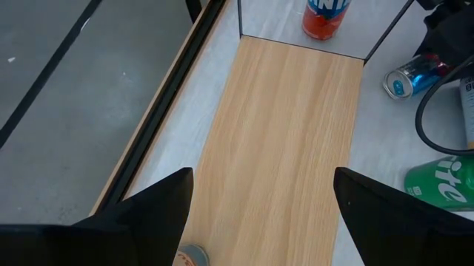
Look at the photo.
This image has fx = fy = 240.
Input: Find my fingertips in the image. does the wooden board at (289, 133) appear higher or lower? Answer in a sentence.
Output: In the image, the wooden board at (289, 133) appears higher than the fingertips.
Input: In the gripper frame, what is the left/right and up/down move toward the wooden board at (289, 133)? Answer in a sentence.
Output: Move 2.3 in to the right and 2.3 in down.
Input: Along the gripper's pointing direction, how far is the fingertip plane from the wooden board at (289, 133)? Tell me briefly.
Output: Approximately 8.8 in.
